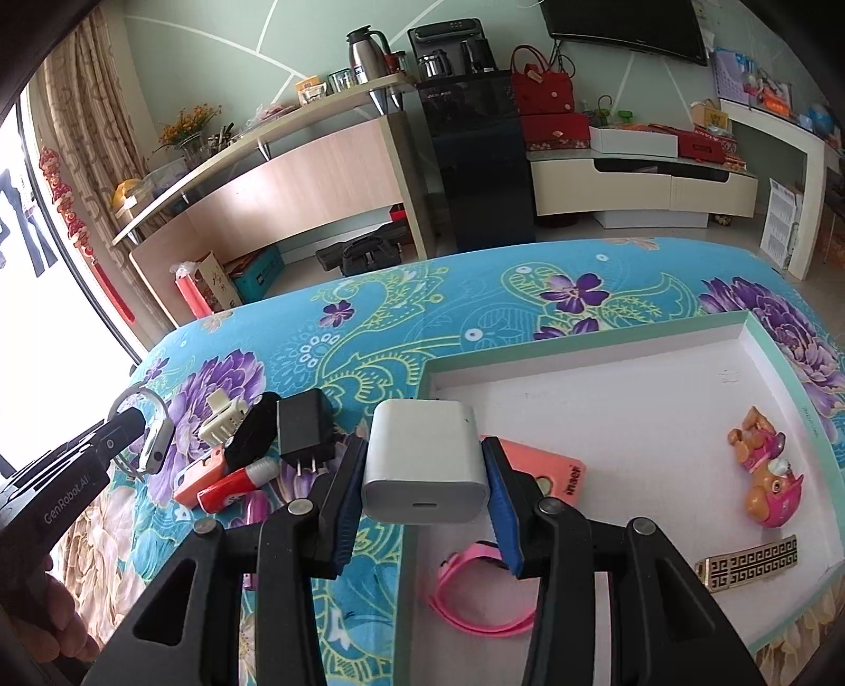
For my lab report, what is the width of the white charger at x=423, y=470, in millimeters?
38 millimeters

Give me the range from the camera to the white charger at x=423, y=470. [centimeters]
9.6 centimeters

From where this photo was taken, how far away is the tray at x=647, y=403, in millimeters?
181 millimeters

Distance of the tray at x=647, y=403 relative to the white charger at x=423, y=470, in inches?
6.9 inches

